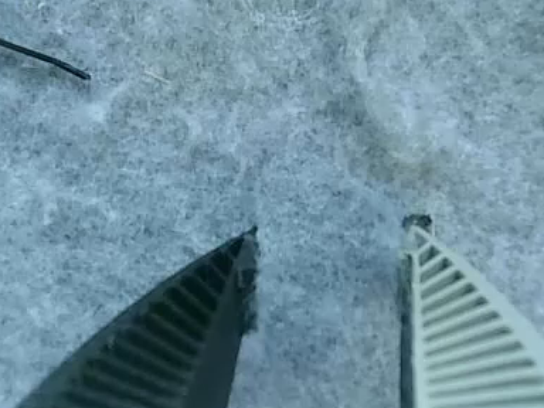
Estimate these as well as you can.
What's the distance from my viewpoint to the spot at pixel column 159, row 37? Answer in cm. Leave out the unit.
15.4
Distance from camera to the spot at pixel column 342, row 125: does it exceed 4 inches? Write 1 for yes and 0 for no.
1
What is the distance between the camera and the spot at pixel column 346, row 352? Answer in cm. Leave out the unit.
15.0
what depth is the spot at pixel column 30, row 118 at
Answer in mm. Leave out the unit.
158
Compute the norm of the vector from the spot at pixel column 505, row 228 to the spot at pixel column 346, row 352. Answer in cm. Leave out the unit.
4.5
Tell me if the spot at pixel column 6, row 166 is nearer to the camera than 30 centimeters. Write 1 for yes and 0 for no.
1
